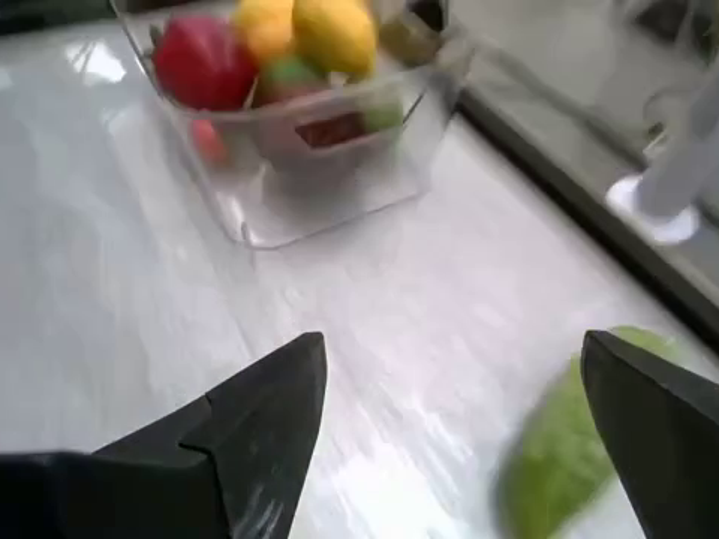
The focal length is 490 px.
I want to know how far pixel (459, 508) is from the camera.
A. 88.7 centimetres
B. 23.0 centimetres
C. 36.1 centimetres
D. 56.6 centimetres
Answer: B
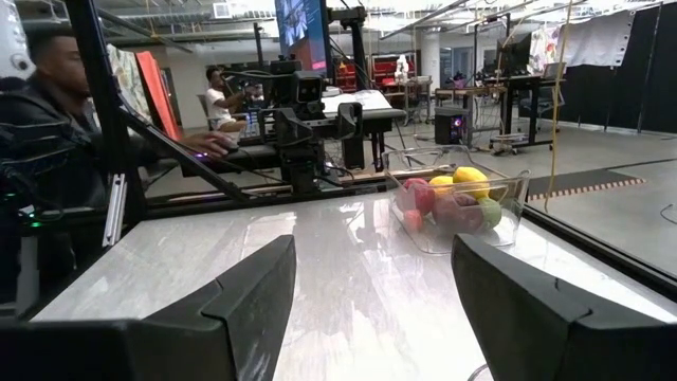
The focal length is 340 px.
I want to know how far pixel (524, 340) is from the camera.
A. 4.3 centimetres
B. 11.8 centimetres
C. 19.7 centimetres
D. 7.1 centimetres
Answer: D
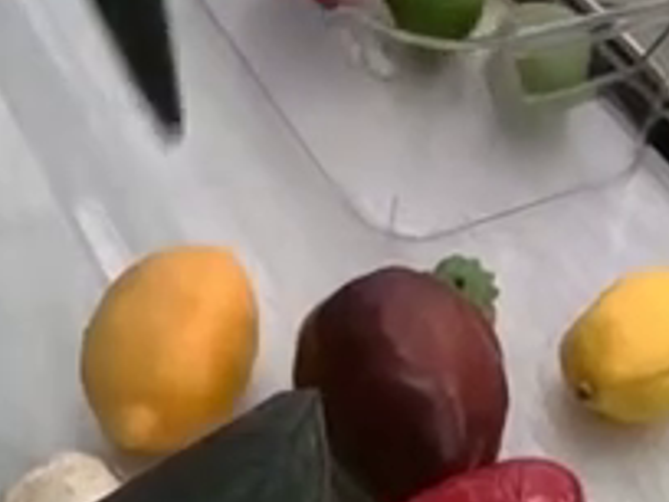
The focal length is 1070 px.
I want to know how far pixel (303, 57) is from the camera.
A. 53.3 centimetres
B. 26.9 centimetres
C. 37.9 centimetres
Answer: A
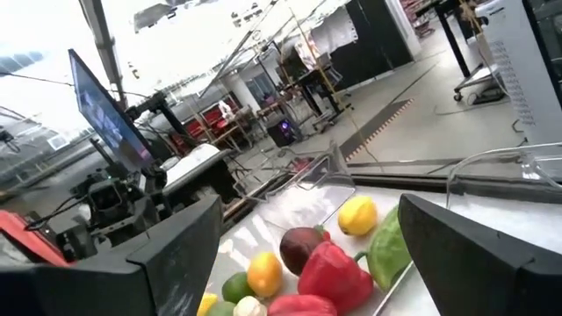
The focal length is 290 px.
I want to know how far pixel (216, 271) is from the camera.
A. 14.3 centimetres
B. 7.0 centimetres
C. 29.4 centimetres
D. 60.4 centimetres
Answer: D
